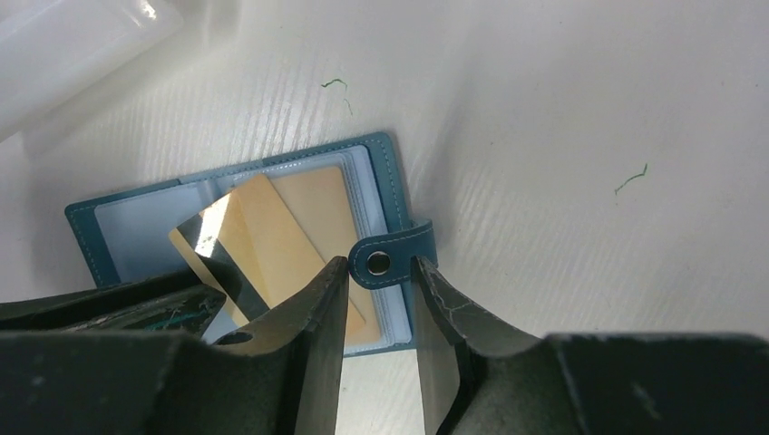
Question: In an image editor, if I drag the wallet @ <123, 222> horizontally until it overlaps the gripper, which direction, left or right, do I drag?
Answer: right

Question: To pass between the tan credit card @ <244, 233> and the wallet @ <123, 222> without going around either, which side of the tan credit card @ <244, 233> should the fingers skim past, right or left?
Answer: left

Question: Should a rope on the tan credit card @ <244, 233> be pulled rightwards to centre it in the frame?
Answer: yes

